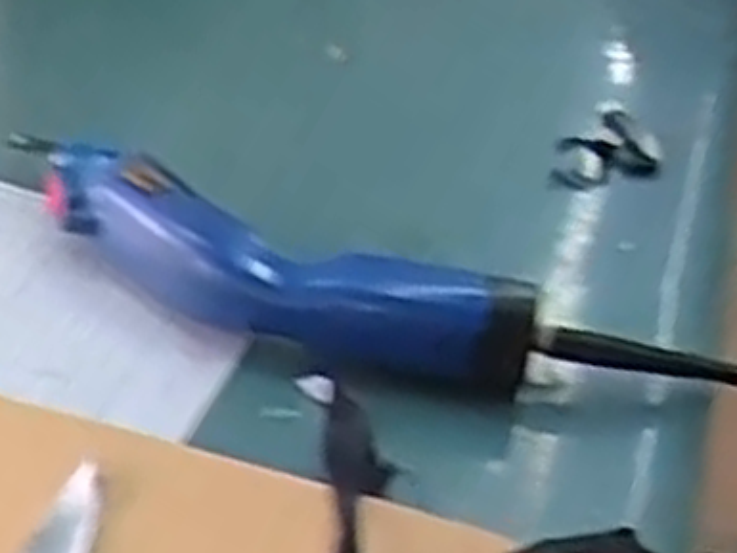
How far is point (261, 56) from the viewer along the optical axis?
1.148m

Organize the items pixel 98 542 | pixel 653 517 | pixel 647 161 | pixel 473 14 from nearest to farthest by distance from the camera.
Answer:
pixel 98 542
pixel 653 517
pixel 647 161
pixel 473 14

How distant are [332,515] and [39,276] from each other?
7.50 inches

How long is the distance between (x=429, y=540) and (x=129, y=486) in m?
0.104

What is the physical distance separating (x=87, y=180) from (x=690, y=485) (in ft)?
0.956

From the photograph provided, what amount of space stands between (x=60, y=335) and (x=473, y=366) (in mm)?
167

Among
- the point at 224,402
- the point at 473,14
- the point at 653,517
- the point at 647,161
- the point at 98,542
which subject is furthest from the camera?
the point at 473,14

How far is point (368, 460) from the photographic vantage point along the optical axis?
1.748 ft

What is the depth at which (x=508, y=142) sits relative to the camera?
1152 millimetres

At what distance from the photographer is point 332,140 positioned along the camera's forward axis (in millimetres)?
1199

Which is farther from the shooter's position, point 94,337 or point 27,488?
point 94,337

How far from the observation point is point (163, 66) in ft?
3.838

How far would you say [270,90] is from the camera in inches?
45.77

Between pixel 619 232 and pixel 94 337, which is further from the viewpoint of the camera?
pixel 619 232

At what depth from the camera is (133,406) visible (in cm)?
56.8

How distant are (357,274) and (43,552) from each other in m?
0.169

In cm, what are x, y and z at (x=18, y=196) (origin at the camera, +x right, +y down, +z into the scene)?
(-15.6, -3.6, 64.3)

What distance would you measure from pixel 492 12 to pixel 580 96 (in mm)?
89

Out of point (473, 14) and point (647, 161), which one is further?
point (473, 14)

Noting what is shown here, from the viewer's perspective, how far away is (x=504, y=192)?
119.7cm

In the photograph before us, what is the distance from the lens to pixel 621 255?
0.675 meters

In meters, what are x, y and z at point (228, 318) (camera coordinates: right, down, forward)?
(-0.056, 0.017, 0.577)

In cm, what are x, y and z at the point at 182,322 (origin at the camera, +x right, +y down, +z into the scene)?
(-7.6, 1.9, 58.6)
